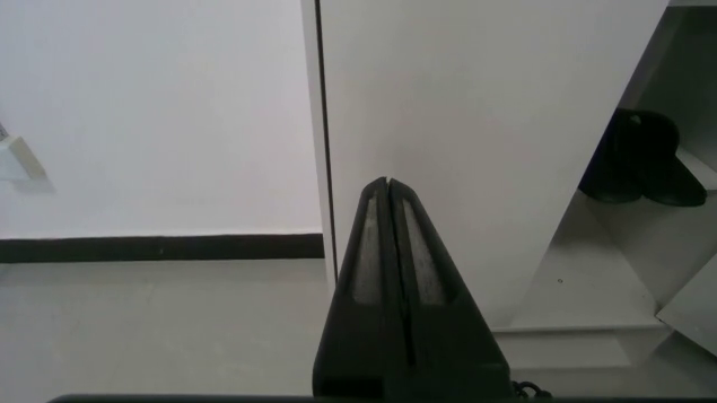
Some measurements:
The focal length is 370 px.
what's the real distance the point at <605, 268> to the point at <172, 113>
Report lengths in cm. Digits only.
Answer:
80.8
Does the gap between the lens and the point at <174, 77> exceed 76 centimeters?
Answer:
nope
How far from the camera would you say the point at <209, 46> is? Report lengths in cm. Digits only.
Answer:
56.9
Please report the distance between the lens and the point at <689, 163>. Report lengths in cm. Digits only.
Answer:
51.8
Depth estimate for the point at <20, 315>, please. Report lengths in cm. Digits only.
Answer:
76.9
How far do you reckon the point at <20, 315> is from the point at <174, 77>? Report lengths in cm. Digits only.
Answer:
62.2
